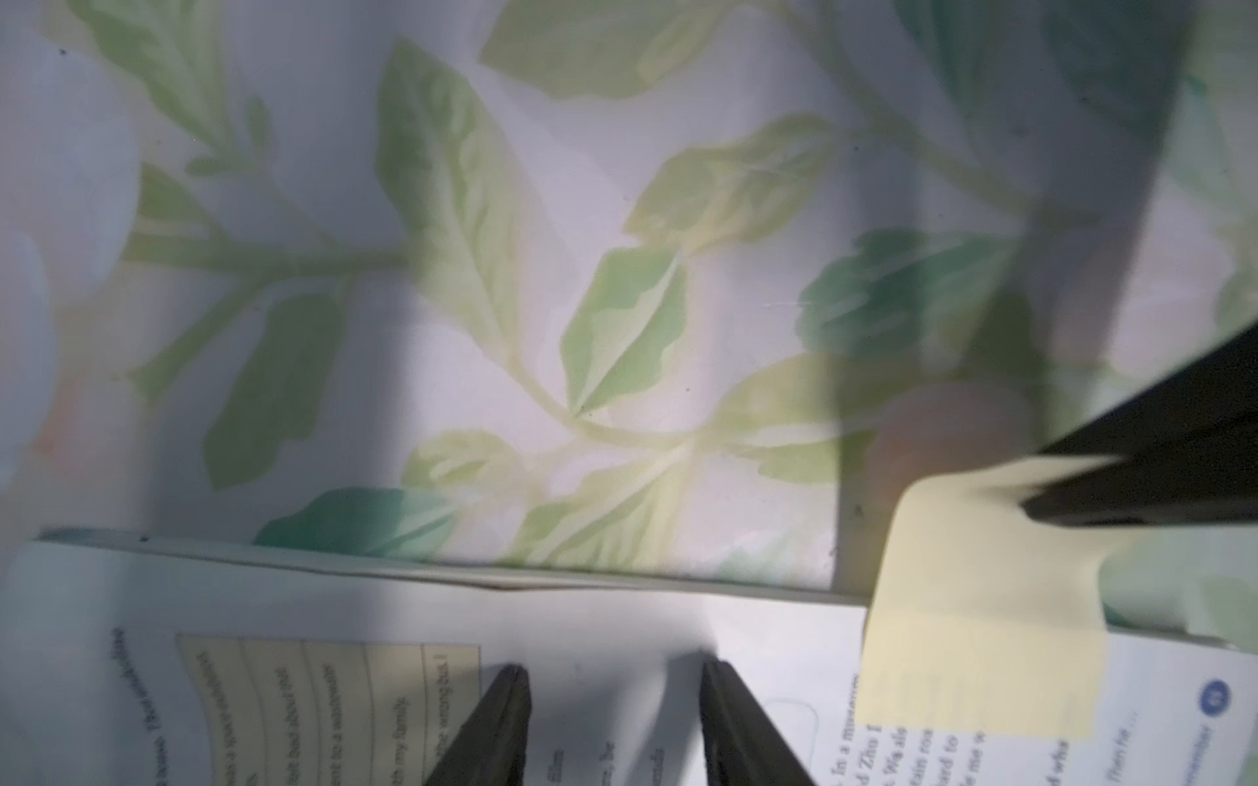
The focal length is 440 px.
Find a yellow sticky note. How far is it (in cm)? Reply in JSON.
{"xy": [985, 629], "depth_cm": 9.5}
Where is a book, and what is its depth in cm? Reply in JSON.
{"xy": [198, 664], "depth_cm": 9.3}
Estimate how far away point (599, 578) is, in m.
0.095
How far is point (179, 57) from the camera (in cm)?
8.6
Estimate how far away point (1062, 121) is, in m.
0.092
